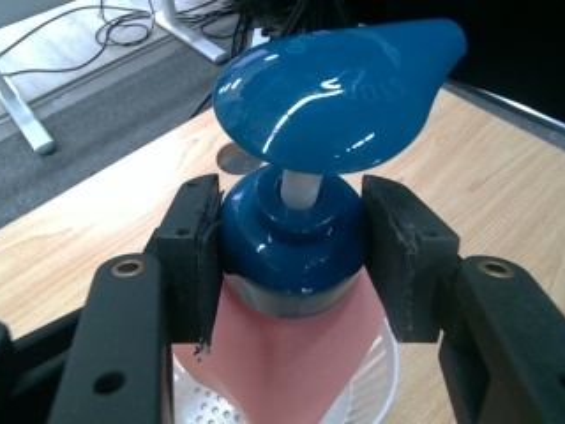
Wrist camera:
The 3D distance between pixel (105, 98) and pixel (454, 371) comes to 1.623 meters.
Seen from the camera, pixel (105, 98) lies at a depth of 1.449 meters.
Relative to the camera, pixel (454, 371) sits at a depth of 0.071 meters.
Pixel (525, 228) and pixel (444, 267) are 0.326 meters apart.
The distance from the camera to pixel (11, 121) is 1.373 meters.
Looking through the camera, pixel (398, 403) is about 0.263 meters away.
The depth of pixel (221, 135) is 0.418 meters.
